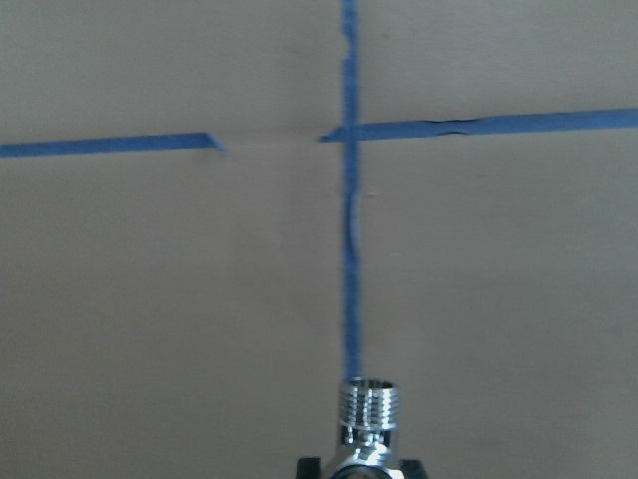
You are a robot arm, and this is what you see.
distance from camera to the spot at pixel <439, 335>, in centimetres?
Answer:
I'd say 25 centimetres.
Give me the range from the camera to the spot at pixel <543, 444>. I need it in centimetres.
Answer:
The camera is 24 centimetres from the spot at pixel <543, 444>.
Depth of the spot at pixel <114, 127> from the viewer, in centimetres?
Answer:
It's roughly 31 centimetres from the lens.
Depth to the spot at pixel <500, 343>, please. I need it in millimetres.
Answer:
I'd say 247 millimetres.
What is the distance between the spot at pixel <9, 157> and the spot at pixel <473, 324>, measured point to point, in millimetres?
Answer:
I get 331 millimetres.
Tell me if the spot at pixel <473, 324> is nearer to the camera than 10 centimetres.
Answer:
no
